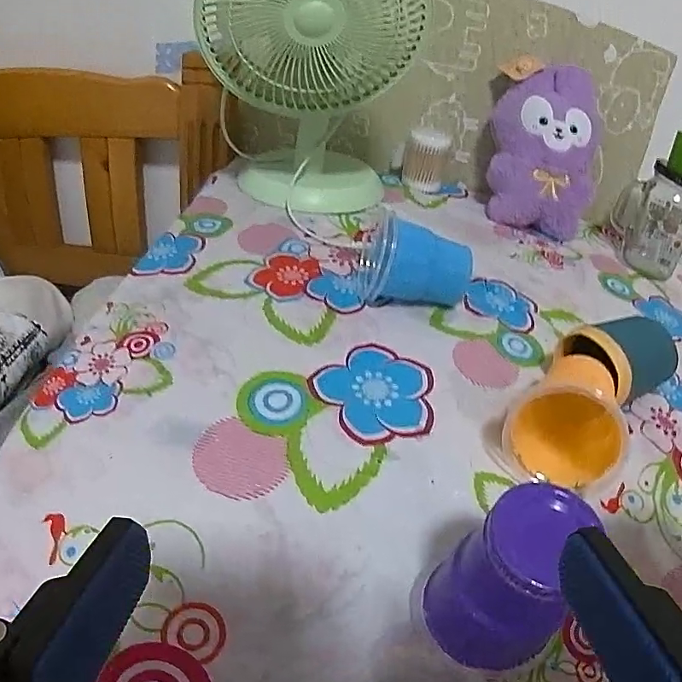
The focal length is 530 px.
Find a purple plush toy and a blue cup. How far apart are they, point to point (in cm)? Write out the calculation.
Purple plush toy: pixel (547, 129), depth ≈ 53.7 cm
Blue cup: pixel (410, 264), depth ≈ 39.5 cm
Offset across the image ≈ 27.6 cm
Depth offset = 53.7 - 39.5 = 14.2 cm
Straight-line distance = sqrt(offset across the image^2 + depth offset^2) = sqrt(27.6^2 + 14.2^2) = 31.0 cm
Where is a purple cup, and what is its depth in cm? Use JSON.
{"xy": [490, 603], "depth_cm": 18.9}
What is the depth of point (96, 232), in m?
0.737
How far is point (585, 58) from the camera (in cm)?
53.8
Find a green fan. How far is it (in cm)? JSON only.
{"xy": [314, 2], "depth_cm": 36.2}
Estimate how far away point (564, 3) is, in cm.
49.5
